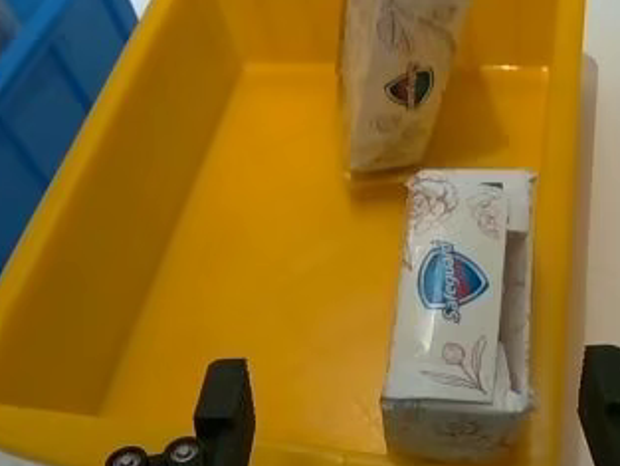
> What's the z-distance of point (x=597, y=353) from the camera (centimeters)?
16.8
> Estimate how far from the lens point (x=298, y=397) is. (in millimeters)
298
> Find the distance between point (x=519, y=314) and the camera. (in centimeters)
17.9
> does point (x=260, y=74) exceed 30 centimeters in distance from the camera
yes
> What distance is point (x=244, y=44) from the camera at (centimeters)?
40.4
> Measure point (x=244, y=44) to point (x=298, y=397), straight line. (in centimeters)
19.3
